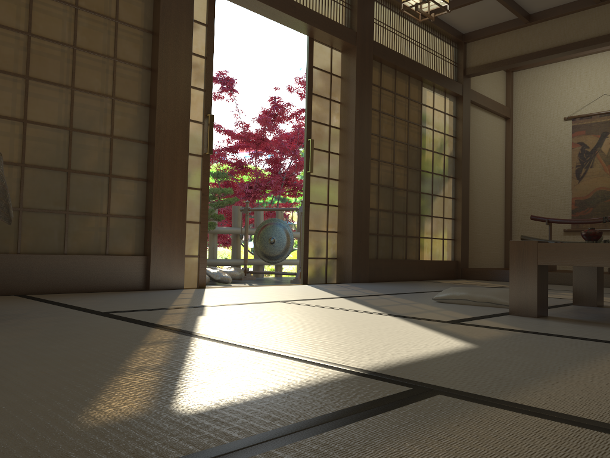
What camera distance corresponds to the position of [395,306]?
2740 millimetres

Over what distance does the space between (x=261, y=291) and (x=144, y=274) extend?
773 millimetres

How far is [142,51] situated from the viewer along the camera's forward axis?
11.5 ft

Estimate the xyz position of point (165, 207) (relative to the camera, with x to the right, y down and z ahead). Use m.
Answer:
(-0.93, -0.14, 3.51)

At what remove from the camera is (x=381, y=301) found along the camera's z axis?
9.95ft

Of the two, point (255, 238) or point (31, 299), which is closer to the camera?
point (31, 299)

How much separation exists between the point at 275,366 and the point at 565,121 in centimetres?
692

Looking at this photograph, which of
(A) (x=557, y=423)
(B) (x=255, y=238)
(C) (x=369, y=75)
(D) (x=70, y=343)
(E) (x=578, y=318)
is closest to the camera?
(A) (x=557, y=423)

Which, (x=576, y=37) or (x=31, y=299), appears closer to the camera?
(x=31, y=299)

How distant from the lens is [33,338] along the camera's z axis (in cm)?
153

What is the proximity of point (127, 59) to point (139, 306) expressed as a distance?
182 cm

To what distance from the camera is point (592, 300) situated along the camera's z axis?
9.93ft

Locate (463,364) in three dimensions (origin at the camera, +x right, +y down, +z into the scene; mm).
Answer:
(393, 337, 1314)

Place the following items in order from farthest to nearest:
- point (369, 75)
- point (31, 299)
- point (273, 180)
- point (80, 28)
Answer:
point (273, 180) → point (369, 75) → point (80, 28) → point (31, 299)

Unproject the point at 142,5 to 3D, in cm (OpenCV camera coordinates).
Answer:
(-108, -149, 352)

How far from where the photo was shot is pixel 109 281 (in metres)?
3.28

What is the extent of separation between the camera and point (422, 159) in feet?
19.4

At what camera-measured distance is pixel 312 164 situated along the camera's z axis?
4.73 meters

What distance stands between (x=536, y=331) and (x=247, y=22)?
10950 millimetres

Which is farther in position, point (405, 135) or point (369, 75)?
point (405, 135)

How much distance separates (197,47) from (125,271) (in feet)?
5.77

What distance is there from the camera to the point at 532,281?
2.41 metres

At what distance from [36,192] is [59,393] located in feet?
7.85
